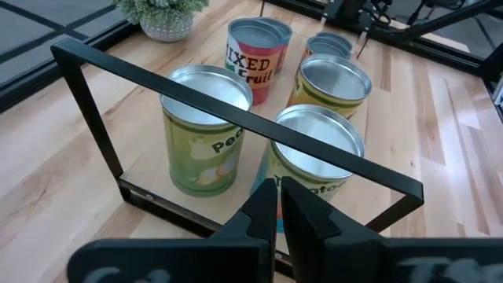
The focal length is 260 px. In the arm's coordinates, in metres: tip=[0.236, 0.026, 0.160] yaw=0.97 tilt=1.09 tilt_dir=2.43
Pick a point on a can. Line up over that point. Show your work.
Can: at (254, 38)
Spot straight below the gripper: below the picture
Gap right in the picture ≈ 0.000 m
Gap up in the picture ≈ 0.232 m
Picture right, in the arm's axes = (cos(yaw), sin(yaw)) = (cos(0.97), sin(0.97)) = (0.565, 0.825)
Picture up, in the arm's axes = (-sin(yaw), cos(yaw)) = (-0.825, 0.565)
Move = gap right × picture right + gap up × picture up = 0.000 × (0.565, 0.825) + 0.232 × (-0.825, 0.565) = (-0.191, 0.131) m
Target = tip + move = (0.236, 0.026) + (-0.191, 0.131) = (0.045, 0.157) m
Distance to move = √((-0.191)² + 0.131²) = 0.232 m
Lined up before the move (within 0.02 m)? 0.232 ≥ 0.02, so no
